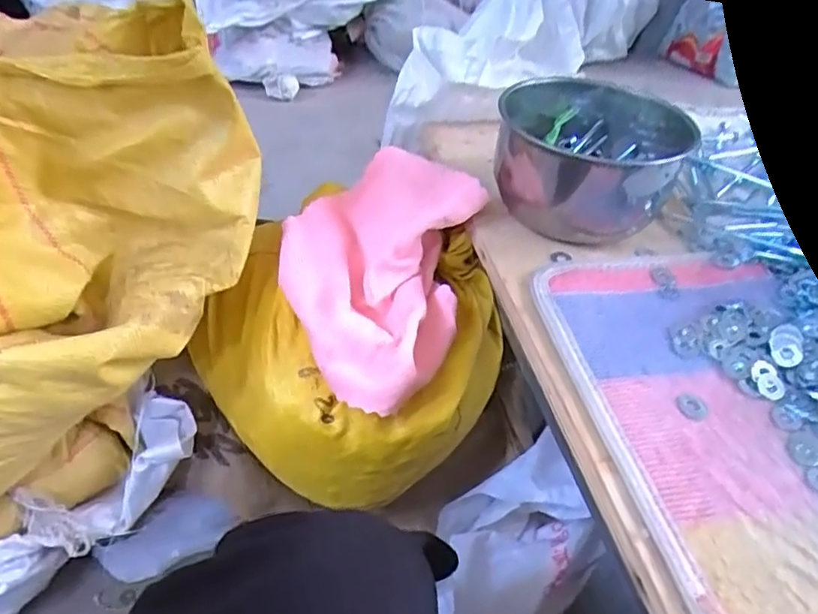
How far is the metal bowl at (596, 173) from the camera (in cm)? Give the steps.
Opposite edges: (495, 148), (699, 147)
Actual size ~ 19.7 cm
Size in the image = sqrt((699 - 495)**2 + (148 - 147)**2) = 204 px
Focal length ~ 600 px
Distance = focal length * actual size / size in the image = 600 * 19.7 / 204 = 57.9 cm
